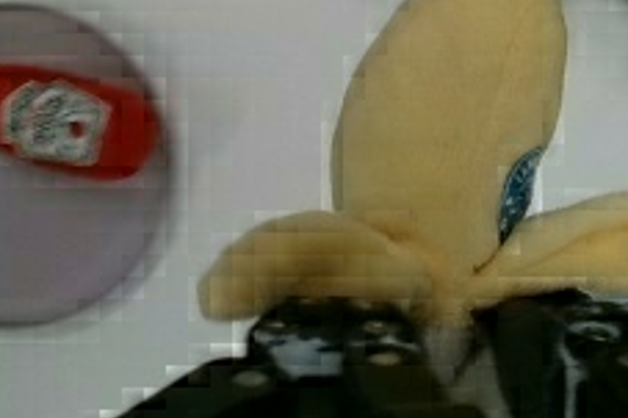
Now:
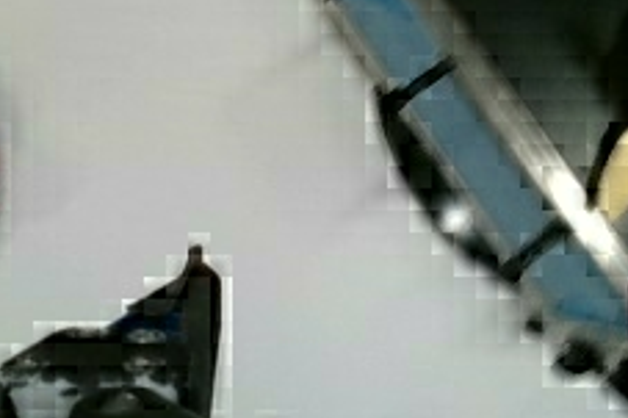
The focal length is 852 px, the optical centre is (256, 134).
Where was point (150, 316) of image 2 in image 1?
on the gripper
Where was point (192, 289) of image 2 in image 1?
on the gripper
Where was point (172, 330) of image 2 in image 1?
on the gripper
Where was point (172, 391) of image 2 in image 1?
on the gripper
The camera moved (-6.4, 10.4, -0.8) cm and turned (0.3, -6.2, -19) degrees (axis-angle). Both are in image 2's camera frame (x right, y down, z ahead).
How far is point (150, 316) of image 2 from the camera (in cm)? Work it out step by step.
In image 1: it moves with the camera, so can't triangulate
Depth ≈ 13.0 cm
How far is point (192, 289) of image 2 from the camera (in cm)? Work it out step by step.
In image 1: it moves with the camera, so can't triangulate
Depth ≈ 14.2 cm
